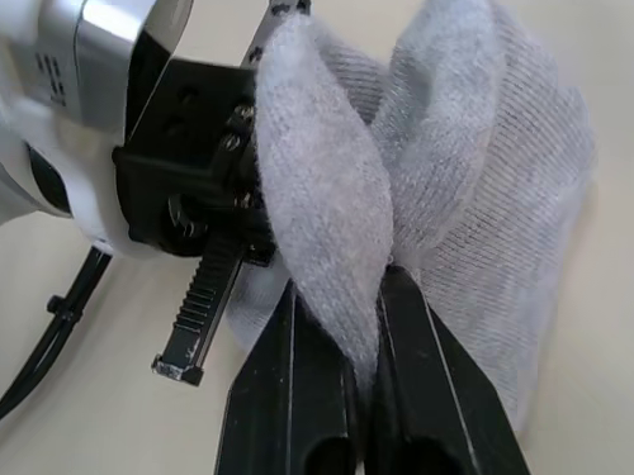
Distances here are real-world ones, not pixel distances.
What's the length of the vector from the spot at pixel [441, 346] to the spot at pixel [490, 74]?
about 5.0 centimetres

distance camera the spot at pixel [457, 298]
about 11.2 centimetres

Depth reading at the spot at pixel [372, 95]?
about 11.4 centimetres

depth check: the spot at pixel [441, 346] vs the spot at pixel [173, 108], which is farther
the spot at pixel [173, 108]

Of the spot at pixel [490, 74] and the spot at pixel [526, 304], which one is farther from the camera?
the spot at pixel [526, 304]

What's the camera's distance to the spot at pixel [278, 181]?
about 6.6 centimetres

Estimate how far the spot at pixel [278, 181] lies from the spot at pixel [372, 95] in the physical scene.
about 5.8 centimetres

